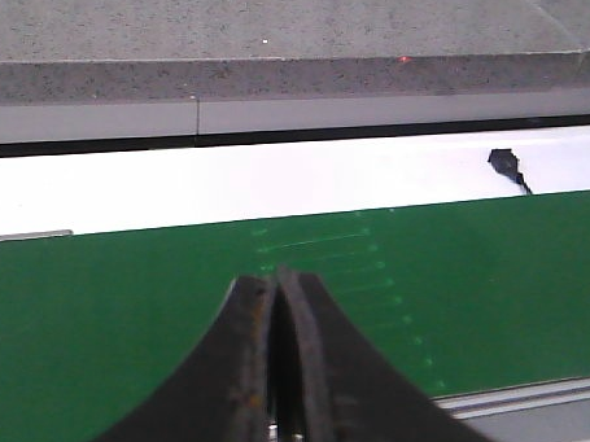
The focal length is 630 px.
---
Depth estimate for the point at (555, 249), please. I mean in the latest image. Maybe 0.432 m.
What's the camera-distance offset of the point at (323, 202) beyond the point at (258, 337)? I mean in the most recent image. I'd say 0.466 m.
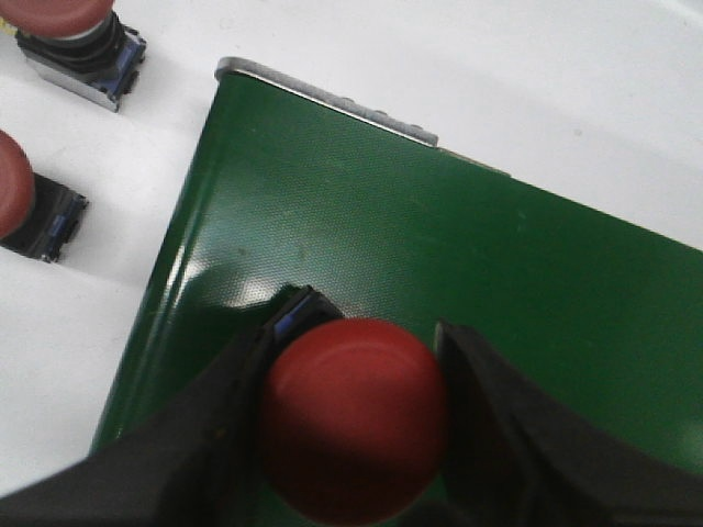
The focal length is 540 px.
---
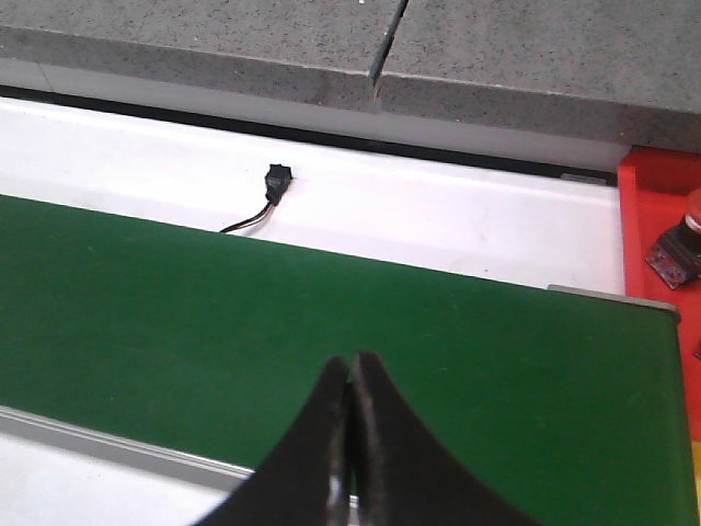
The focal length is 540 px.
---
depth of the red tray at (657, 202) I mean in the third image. That's 0.465 m.
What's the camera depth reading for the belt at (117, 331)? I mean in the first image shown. Around 0.353 m.
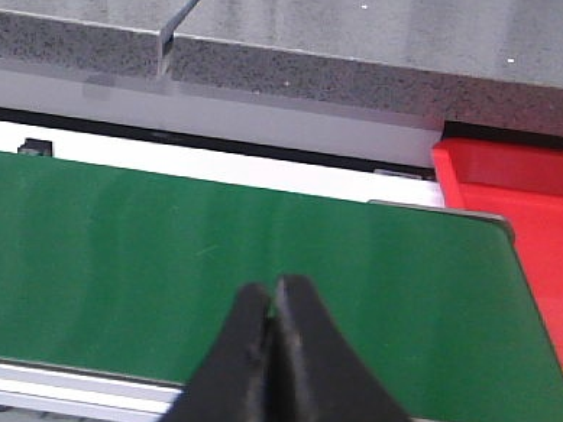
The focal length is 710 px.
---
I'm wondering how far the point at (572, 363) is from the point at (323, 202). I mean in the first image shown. Estimated: 0.248 m.
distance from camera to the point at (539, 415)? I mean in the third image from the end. Roughly 0.083 m from the viewpoint.
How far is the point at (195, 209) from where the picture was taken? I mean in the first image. That's 0.532 m.
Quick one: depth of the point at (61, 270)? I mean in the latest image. 0.307 m.
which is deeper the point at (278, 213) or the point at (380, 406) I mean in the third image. The point at (278, 213), by depth.
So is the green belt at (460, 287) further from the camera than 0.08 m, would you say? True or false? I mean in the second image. True
